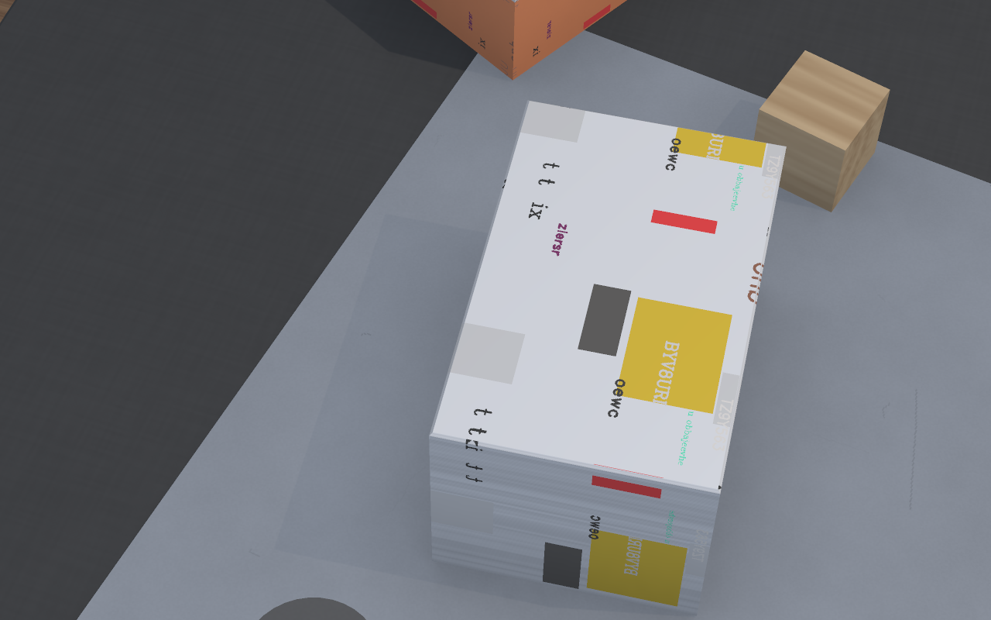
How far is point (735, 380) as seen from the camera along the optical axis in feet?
1.809

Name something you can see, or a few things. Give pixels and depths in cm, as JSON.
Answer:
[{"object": "box", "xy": [603, 357], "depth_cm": 55.5}]

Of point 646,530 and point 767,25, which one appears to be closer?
point 646,530

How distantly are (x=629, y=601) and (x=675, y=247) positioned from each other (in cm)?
10.1

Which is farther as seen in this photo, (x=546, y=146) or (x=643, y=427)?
(x=546, y=146)

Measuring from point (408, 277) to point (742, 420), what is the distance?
0.115m

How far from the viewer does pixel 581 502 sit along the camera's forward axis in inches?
21.67

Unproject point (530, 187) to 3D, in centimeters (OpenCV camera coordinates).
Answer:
(1.0, -3.5, 59.0)

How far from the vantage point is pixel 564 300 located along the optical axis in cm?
56.6

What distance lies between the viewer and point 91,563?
0.594 m

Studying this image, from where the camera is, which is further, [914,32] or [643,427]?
[914,32]

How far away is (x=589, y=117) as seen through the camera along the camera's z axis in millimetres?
606

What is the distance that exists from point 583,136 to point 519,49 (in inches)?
4.02

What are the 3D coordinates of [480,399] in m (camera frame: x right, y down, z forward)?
(-0.004, 0.024, 0.547)

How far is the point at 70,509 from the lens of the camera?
0.605 m

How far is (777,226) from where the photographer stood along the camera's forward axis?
2.196ft

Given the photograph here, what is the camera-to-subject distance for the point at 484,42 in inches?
27.72

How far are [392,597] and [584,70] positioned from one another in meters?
0.211
